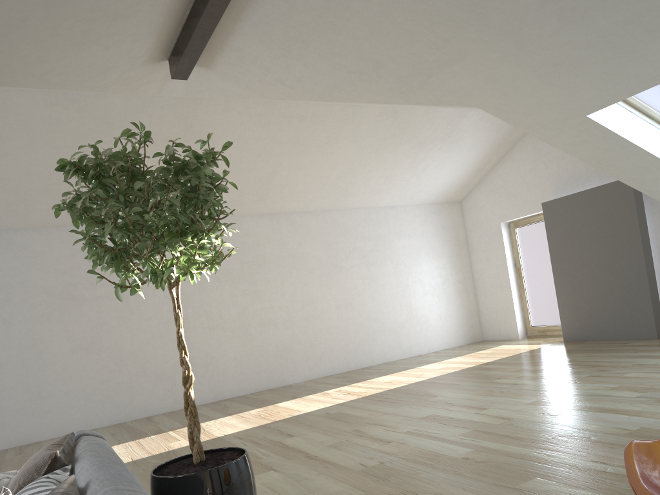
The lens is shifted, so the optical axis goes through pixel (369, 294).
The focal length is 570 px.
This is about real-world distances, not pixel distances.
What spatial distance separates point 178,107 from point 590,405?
5300 millimetres

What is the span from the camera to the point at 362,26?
4.51m

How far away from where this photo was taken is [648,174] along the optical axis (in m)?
6.11

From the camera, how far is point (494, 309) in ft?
35.6

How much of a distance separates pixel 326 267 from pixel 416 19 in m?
5.69

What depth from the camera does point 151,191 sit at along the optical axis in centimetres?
260

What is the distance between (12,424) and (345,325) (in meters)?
4.95

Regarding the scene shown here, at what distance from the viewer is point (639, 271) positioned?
7861mm

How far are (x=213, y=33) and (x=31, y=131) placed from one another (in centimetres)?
256

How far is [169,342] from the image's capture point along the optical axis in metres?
8.29

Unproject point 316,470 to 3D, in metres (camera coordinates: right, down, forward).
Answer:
(-0.38, 1.25, 4.07)

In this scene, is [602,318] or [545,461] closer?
[545,461]

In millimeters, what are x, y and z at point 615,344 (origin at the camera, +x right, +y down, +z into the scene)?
(3396, 683, 7890)

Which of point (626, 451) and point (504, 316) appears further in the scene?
point (504, 316)

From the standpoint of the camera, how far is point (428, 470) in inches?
144

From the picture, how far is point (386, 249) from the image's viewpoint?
1031 centimetres

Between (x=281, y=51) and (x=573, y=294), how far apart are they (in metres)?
5.89

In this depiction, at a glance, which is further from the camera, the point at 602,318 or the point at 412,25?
the point at 602,318

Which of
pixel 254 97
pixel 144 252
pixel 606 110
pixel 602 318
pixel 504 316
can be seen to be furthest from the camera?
pixel 504 316

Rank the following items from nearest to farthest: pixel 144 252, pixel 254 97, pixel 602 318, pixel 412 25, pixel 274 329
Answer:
pixel 144 252 → pixel 412 25 → pixel 254 97 → pixel 602 318 → pixel 274 329

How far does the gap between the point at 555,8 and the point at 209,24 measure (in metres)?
2.62

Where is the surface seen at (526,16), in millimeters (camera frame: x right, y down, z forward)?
(1129, -1999, 4105)

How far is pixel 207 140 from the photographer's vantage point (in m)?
2.48
